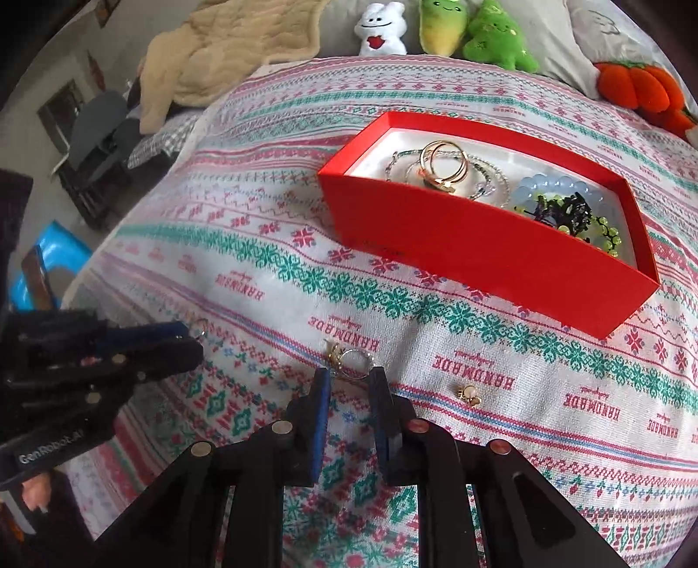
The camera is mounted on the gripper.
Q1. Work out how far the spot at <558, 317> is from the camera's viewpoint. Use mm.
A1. Approx. 114mm

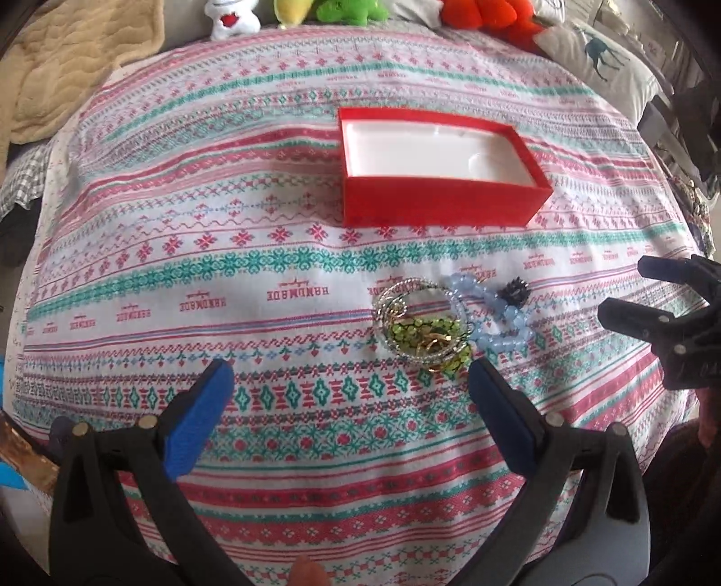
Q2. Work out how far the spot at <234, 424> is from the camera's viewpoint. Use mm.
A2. Approx. 151mm

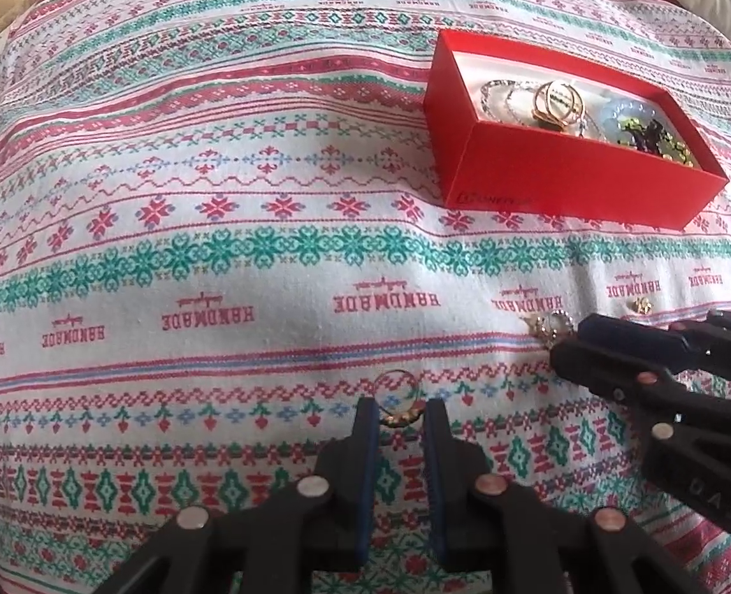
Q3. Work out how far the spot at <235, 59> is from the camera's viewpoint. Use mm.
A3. Approx. 225mm

